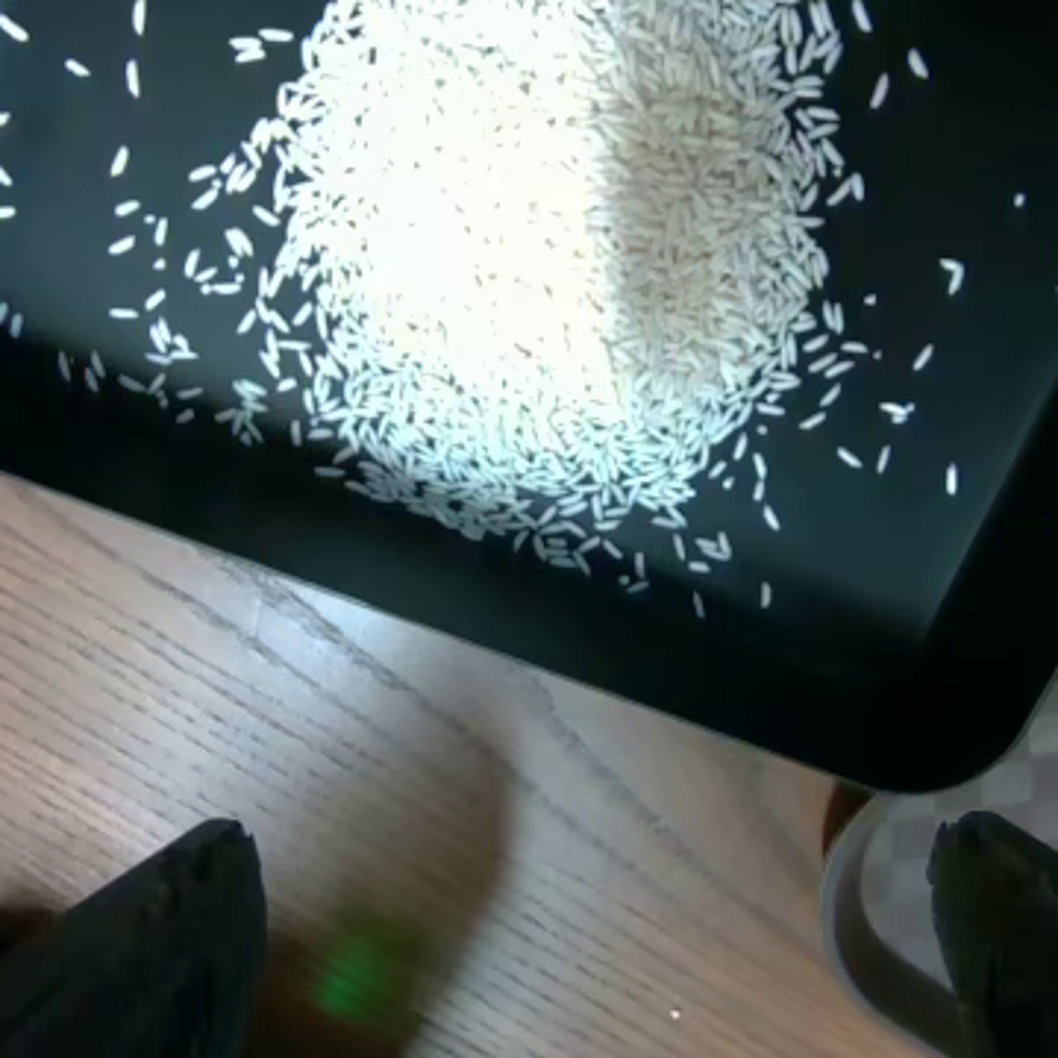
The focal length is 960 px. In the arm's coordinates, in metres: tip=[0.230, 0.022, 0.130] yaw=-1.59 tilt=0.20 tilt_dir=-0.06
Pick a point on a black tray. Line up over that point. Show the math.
Black tray: at (880, 677)
Where the gripper would land: (581, 525)
Gap right in the image ~ 0.075 m
Gap up in the image ~ -0.039 m
Image right, in the arm's axes = (cos(yaw), sin(yaw)) = (cos(-1.59), sin(-1.59)) = (-0.019, -1.000)
Image up, in the arm's axes = (-sin(yaw), cos(yaw)) = (1.000, -0.019)
Move = gap right * image right + gap up * image up = 0.075 * (-0.019, -1.000) + (-0.039) * (1.000, -0.019) = (-0.040, -0.074) m
New position = tip + move = (0.230, 0.022) + (-0.040, -0.074) = (0.190, -0.052) m
Distance to move = sqrt((-0.040)**2 + (-0.074)**2) = 0.084 m
Lined up before moving (within 0.02 m)? 0.084 >= 0.02, so no
